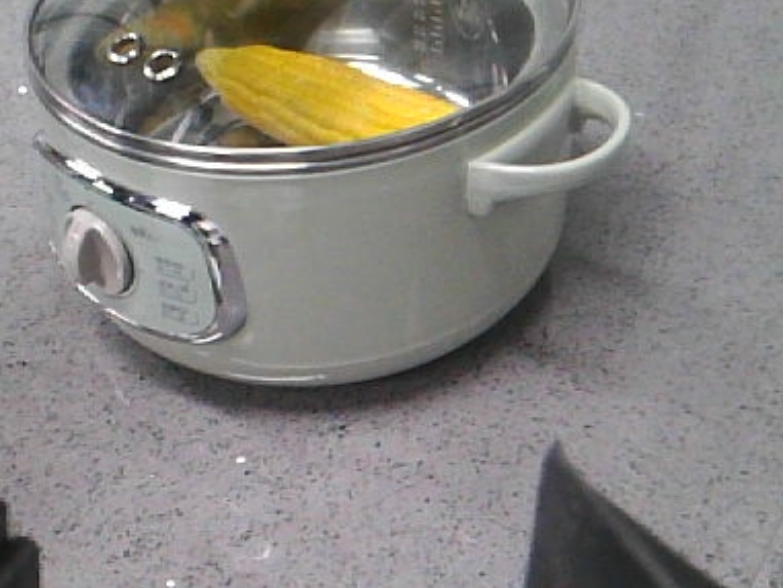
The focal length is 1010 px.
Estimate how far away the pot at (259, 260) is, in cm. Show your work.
True size ≈ 23.0 cm
Edges: (46, 195), (607, 88)
Size in the image = √((607 − 46)² + (195 − 88)²) = 571 px
Depth = focal length × true size ÷ size in the image = 1010 × 23.0 ÷ 571 = 40.7 cm
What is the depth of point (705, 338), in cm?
45.9
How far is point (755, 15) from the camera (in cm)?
65.4
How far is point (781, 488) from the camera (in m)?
0.40
